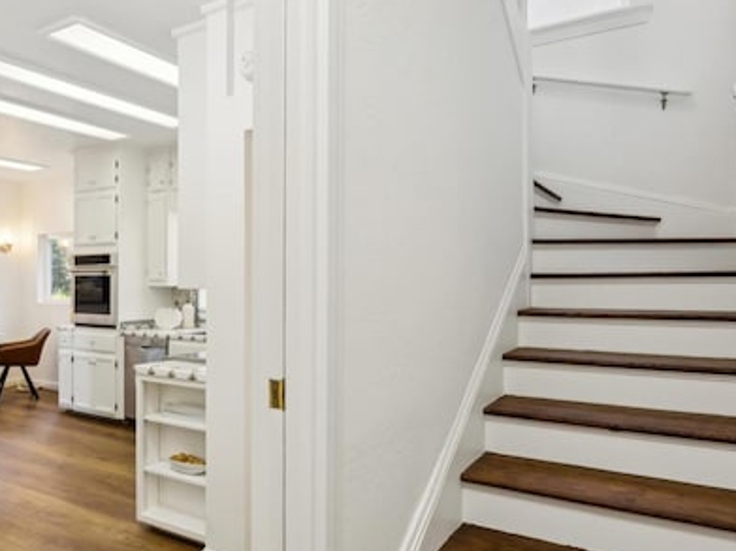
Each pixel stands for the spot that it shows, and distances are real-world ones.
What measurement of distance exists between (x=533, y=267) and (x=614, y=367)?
3.46 feet

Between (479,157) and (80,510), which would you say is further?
(80,510)

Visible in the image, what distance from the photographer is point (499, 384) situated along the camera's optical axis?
7.32 ft

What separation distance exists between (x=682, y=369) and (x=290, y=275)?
1.49 metres

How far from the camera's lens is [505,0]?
2.46 m

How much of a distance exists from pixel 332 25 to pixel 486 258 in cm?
121

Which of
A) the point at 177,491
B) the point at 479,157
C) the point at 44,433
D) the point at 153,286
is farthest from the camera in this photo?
the point at 153,286

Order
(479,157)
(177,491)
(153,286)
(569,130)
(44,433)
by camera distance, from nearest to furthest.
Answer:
(479,157)
(177,491)
(569,130)
(44,433)
(153,286)

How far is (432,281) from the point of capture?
1.70 meters

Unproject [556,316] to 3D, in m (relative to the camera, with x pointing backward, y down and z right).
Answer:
(-2.44, 0.18, 0.83)

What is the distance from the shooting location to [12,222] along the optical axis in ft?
25.5

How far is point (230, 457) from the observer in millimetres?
2555

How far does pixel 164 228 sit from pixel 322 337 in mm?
5093

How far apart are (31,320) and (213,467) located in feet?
20.6

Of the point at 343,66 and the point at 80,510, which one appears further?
the point at 80,510

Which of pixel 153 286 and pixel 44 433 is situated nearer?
pixel 44 433

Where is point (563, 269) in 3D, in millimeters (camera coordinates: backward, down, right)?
(-3000, -26, 1053)

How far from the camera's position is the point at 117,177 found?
229 inches

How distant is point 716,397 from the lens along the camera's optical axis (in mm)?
1885

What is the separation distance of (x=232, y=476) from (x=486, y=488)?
4.21ft

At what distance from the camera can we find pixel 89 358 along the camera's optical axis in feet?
18.9

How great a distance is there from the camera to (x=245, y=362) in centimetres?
253

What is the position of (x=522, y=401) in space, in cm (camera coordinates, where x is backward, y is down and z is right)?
(-213, 49, 60)
